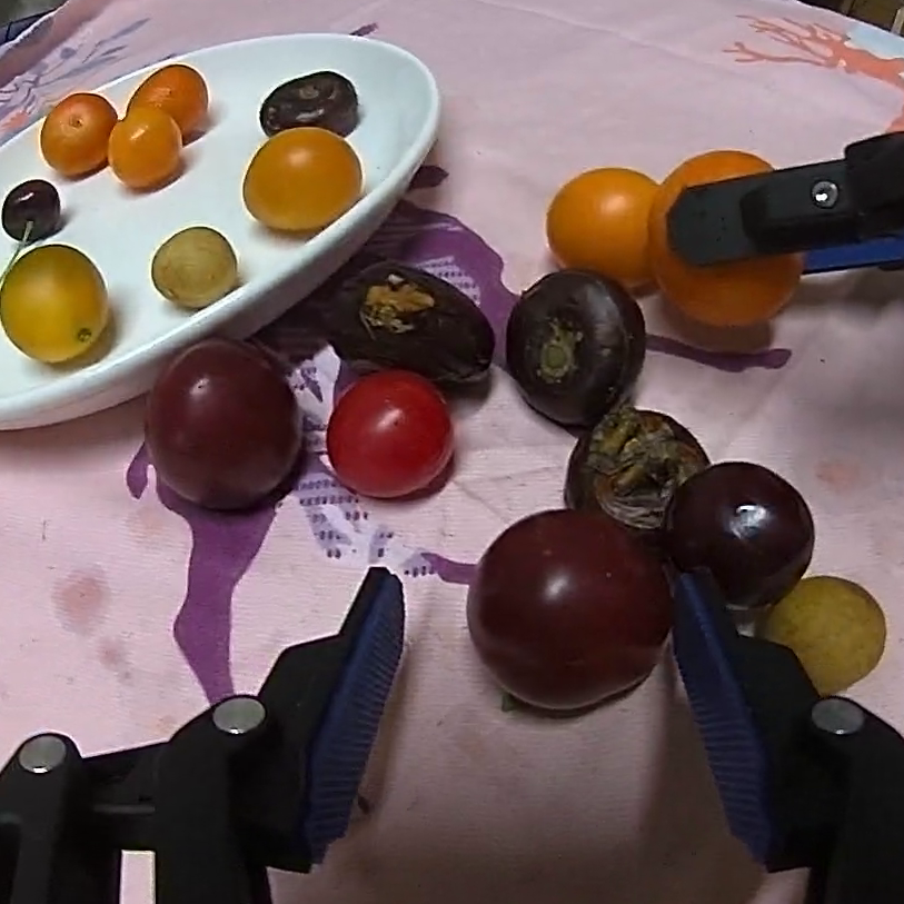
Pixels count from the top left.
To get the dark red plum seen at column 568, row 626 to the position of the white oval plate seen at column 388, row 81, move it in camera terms 7 centimeters to the left, 18 centimeters up and 16 centimeters forward.
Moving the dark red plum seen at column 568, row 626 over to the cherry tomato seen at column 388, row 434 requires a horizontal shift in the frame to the left.
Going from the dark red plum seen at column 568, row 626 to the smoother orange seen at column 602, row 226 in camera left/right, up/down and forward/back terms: 1 centimeter to the right, 9 centimeters up and 8 centimeters forward.
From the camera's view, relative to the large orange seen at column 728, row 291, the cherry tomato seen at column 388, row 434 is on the left.
